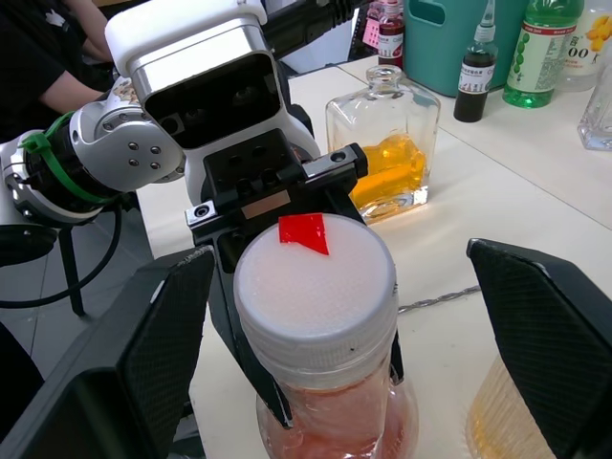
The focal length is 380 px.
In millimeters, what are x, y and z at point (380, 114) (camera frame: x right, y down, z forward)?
(62, -92, 319)

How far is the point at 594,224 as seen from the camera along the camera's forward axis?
13.89 inches

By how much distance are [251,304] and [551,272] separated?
0.059 metres

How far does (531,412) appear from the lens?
7.6 cm

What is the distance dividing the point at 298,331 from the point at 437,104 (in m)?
0.299

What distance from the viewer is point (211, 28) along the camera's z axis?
0.336 feet

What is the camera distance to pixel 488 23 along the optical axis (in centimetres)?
43.9

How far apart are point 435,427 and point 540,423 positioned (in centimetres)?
18.9

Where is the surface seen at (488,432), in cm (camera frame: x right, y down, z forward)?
(9.7, 11.2, 19.7)

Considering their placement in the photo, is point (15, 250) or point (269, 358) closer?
point (269, 358)

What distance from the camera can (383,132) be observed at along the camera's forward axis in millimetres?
328

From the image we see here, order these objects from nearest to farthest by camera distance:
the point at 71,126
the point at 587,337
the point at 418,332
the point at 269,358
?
the point at 587,337
the point at 269,358
the point at 71,126
the point at 418,332

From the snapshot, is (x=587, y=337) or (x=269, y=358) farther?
(x=269, y=358)

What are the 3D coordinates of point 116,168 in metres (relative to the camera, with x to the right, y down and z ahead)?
(-0.113, -0.032, 0.222)

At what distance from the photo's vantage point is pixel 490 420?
0.194 meters

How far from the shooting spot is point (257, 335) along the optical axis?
3.09 inches

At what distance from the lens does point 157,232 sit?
1.289 feet

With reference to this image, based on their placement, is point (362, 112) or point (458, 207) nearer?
point (362, 112)

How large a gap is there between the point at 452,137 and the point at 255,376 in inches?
17.78

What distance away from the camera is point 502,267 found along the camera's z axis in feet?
0.281

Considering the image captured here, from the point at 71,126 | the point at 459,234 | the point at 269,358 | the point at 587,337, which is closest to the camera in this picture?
the point at 587,337

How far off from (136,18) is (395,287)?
101 mm

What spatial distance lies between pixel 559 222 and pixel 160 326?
1.311 feet
